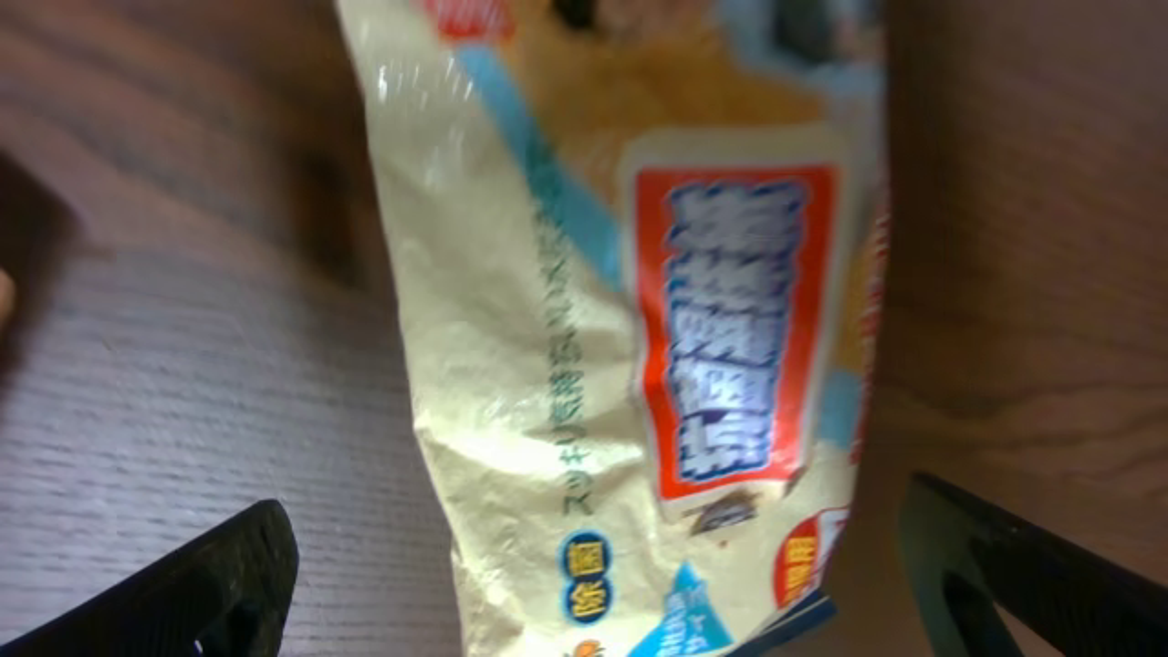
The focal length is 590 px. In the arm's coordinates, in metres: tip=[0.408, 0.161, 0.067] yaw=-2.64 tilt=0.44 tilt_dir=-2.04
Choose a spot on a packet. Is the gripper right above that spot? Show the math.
Packet: at (626, 145)
Going straight down, the gripper lands at: (519, 459)
Gap right in the picture ~ 0.019 m
Gap up in the picture ~ 0.065 m
Picture right, in the arm's axes = (cos(yaw), sin(yaw)) = (cos(-2.64), sin(-2.64)) = (-0.877, -0.481)
Picture up, in the arm's axes = (-sin(yaw), cos(yaw)) = (0.481, -0.877)
Move = gap right * picture right + gap up * picture up = 0.019 * (-0.877, -0.481) + 0.065 * (0.481, -0.877) = (0.015, -0.066) m
Target = tip + move = (0.408, 0.161) + (0.015, -0.066) = (0.423, 0.095) m
Length of the move = sqrt(0.015**2 + (-0.066)**2) = 0.068 m
Lined up (within 0.02 m)? 0.068 >= 0.02, so no
